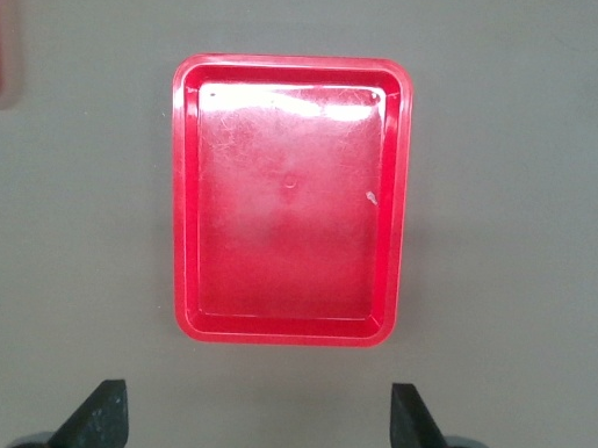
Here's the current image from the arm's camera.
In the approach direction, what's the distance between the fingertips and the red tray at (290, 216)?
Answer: 38.5 cm.
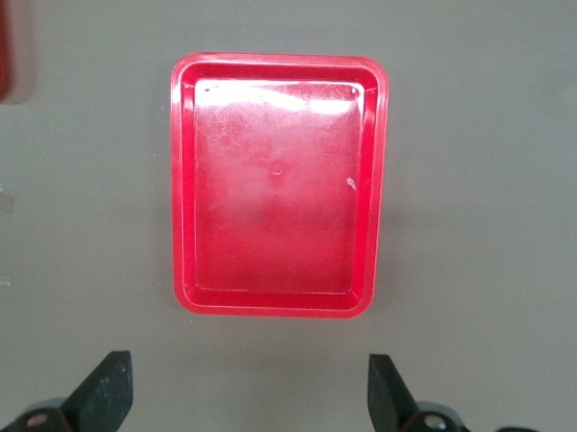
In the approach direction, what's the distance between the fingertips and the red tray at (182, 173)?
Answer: 35.4 cm.
